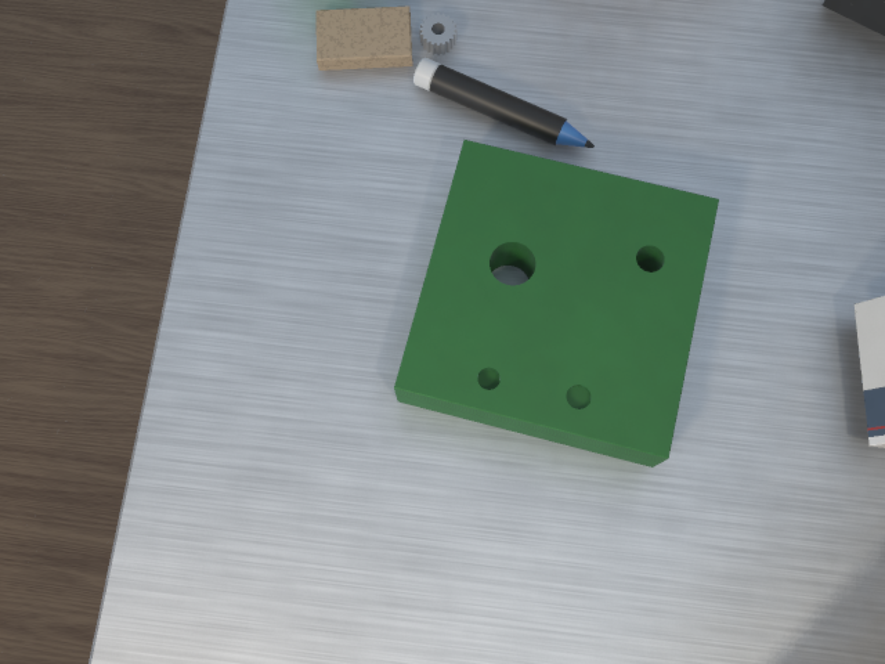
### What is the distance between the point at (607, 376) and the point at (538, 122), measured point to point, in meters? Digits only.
0.142

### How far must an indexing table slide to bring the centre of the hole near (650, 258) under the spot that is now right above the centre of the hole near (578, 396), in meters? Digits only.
0.075

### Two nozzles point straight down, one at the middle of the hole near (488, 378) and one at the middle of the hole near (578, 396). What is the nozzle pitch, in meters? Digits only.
0.041

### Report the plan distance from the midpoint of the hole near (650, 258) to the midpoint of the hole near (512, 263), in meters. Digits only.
0.065

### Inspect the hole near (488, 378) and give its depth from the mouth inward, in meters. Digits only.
0.006

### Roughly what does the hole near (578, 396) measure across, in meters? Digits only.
0.011

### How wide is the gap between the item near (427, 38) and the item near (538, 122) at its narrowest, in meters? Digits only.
0.008

